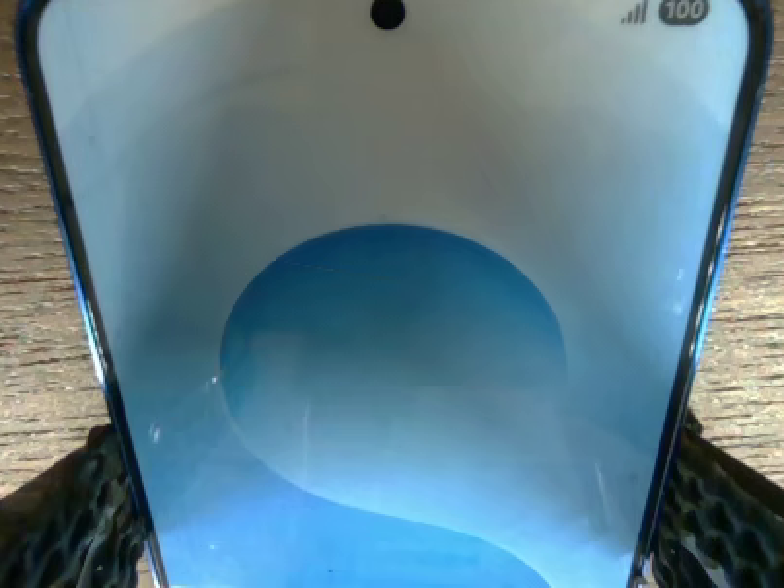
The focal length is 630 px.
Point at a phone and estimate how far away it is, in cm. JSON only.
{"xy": [393, 150], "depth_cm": 6.6}
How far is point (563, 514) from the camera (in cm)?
8.7
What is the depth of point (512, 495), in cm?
8.6
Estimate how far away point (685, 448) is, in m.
0.085
